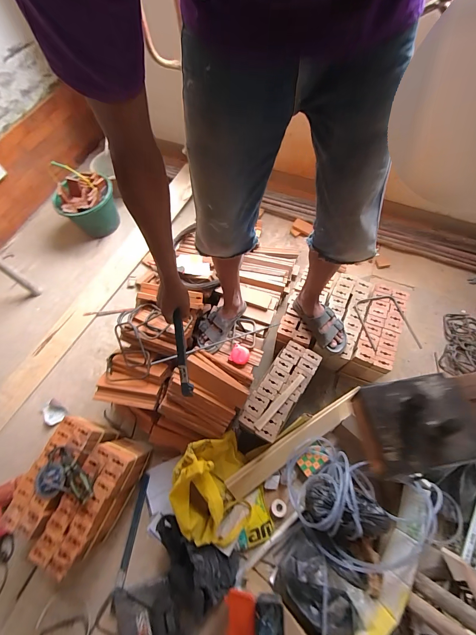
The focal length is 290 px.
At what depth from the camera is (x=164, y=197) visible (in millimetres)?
516

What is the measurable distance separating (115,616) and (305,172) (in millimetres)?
1975

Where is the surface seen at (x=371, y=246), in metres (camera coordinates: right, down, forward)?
(0.323, -0.172, 0.701)

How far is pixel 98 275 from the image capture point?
1.516 m

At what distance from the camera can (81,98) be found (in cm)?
162.5

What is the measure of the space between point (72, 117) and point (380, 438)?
213.3 cm

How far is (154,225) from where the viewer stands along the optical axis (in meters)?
0.536

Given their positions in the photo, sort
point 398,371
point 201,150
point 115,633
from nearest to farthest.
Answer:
point 201,150, point 115,633, point 398,371

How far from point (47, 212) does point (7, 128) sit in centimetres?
40.9

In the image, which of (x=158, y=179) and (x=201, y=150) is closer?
(x=158, y=179)

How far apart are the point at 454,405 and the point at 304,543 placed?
2.764 feet

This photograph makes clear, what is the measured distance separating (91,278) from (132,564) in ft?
4.070

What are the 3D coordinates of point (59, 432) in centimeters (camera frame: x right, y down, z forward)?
(-59.8, 38.4, 96.7)

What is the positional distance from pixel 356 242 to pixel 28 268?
1574 millimetres

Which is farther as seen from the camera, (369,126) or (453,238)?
(453,238)

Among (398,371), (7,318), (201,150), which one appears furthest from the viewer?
(7,318)

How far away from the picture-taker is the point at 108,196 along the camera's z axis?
58.66 inches

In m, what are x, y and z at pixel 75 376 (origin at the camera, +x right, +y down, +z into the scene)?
(-0.731, 0.267, 1.298)

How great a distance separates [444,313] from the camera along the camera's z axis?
1.330m

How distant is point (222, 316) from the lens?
1.071m

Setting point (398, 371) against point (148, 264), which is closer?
point (398, 371)

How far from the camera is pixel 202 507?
3.200 feet

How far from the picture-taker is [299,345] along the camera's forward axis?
42.07 inches
